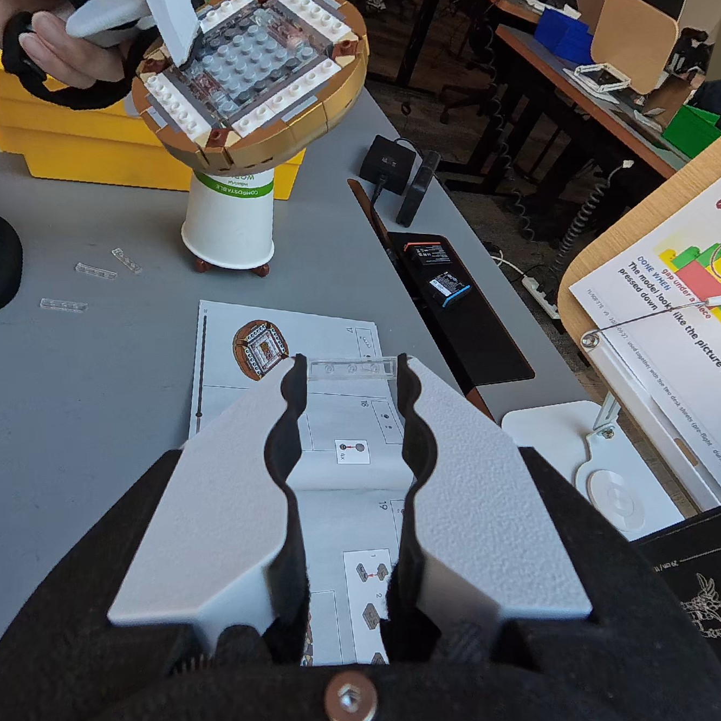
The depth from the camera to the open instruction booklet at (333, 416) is 370 millimetres.
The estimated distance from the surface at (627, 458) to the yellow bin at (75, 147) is 638 millimetres.
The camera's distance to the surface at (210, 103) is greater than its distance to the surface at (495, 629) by 128 millimetres.
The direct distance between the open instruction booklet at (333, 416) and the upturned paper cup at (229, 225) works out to 197 millimetres.
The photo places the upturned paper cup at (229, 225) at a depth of 405 millimetres.
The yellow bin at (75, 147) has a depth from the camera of 435 millimetres.
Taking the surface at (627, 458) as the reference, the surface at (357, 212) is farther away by 147 millimetres.
